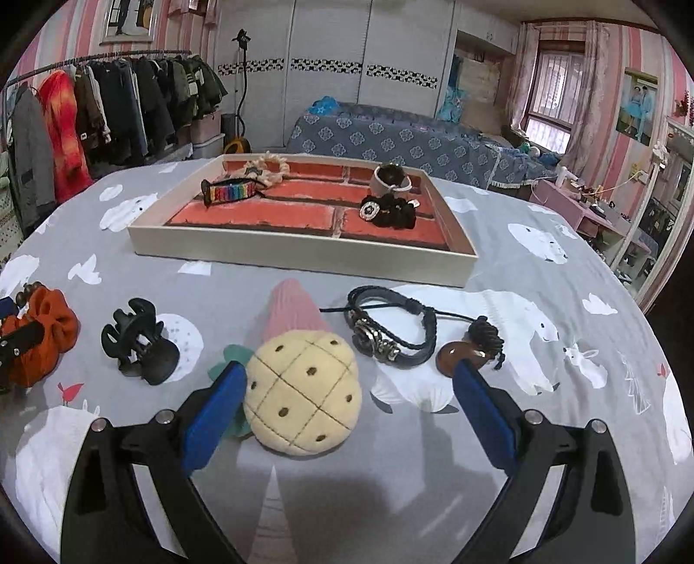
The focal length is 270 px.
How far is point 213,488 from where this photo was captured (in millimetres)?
90

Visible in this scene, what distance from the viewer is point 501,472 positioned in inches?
4.14

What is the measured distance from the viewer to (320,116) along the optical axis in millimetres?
1298

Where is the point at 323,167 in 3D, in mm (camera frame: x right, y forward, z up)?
(-37, 386, 182)

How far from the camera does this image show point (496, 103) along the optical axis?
2.627m

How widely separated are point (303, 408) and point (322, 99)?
10.203 ft

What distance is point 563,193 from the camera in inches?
49.42

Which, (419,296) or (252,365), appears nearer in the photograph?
(252,365)

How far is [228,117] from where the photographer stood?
98.51 inches

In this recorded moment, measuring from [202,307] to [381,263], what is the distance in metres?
0.143

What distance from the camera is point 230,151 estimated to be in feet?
8.805

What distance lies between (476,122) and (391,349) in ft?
12.633

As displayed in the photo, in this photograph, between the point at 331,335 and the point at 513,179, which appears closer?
the point at 331,335

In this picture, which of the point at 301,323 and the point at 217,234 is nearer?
the point at 301,323

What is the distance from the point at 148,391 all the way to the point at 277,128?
11.908ft

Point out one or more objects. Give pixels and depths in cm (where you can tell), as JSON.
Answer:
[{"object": "pineapple plush clip", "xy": [304, 391], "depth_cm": 10.4}, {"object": "tray", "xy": [299, 258], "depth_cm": 21.1}, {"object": "brown pendant", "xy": [451, 356], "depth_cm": 15.9}, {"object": "orange scrunchie", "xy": [60, 319]}, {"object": "black leather bracelet", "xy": [391, 332]}]

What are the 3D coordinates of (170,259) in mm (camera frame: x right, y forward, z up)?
(-170, 215, 24)

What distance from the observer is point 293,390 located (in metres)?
0.104
